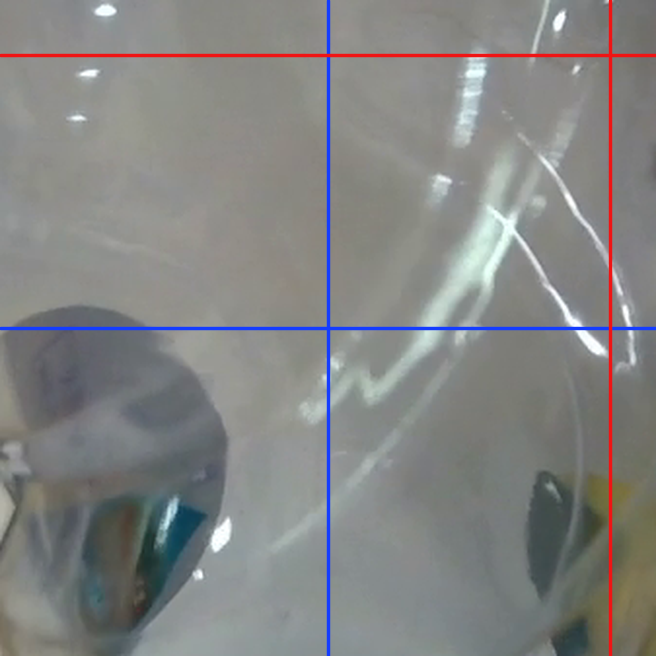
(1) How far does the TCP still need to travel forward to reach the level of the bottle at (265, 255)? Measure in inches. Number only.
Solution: 6.5
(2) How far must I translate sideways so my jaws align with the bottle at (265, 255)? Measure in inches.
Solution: right: 0.2
